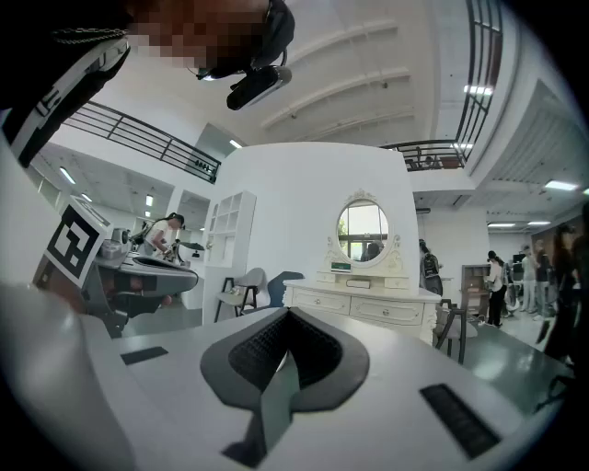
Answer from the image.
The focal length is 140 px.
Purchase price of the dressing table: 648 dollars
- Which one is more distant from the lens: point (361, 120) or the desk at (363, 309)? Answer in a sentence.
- Measured from the camera, the farther of point (361, 120) and the desk at (363, 309) is point (361, 120).
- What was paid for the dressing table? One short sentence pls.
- The dressing table cost 648 dollars.
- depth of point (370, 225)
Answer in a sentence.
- The camera sees point (370, 225) at a depth of 3.5ft.
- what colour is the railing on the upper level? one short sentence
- The railing is black.
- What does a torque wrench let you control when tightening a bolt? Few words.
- The tightening torque applied
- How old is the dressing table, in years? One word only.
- Unknown
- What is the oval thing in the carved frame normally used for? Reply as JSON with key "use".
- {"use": "seeing your own reflection"}
